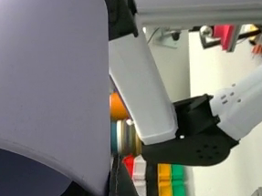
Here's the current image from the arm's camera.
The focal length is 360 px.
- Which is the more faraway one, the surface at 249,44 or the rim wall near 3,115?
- The surface at 249,44.
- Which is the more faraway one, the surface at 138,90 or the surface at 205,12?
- The surface at 205,12.
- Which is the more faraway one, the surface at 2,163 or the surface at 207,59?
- The surface at 207,59.
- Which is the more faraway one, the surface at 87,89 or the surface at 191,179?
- The surface at 191,179.
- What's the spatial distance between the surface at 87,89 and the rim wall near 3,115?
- 37 mm.
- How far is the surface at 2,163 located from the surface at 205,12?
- 707 mm.
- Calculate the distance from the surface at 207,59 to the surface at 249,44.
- 346 mm.
